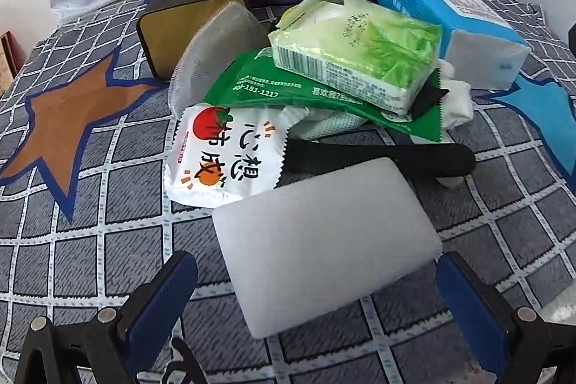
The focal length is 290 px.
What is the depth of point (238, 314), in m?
0.11
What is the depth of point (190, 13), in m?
0.15
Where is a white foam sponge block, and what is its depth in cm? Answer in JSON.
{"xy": [310, 246], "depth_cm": 9.8}
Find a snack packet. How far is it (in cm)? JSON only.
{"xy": [225, 156], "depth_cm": 13.3}
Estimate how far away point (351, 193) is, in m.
0.11
